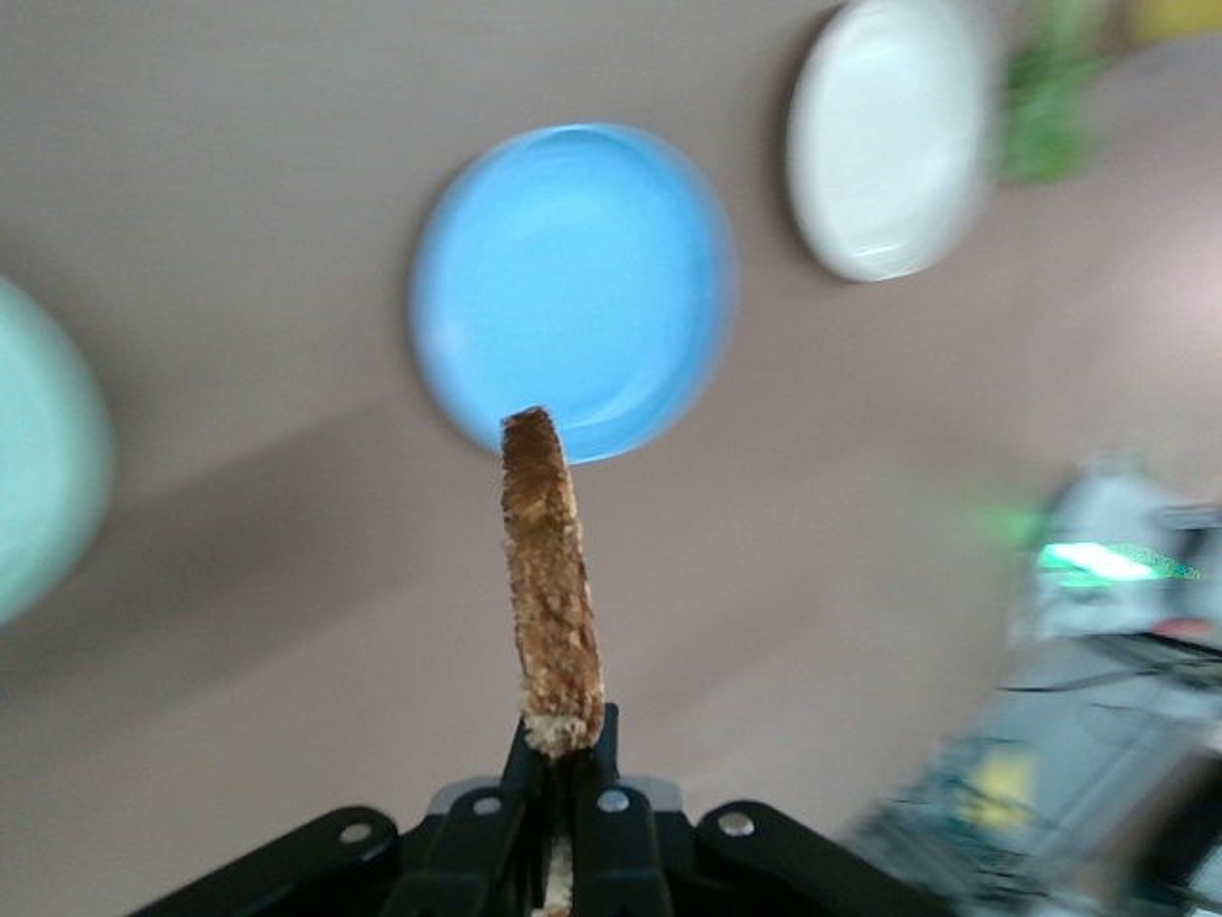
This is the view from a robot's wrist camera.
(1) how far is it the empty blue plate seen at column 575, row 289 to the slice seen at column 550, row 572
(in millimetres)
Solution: 352
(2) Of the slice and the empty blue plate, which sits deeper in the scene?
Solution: empty blue plate
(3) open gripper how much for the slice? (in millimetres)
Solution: 14
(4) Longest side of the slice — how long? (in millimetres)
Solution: 72
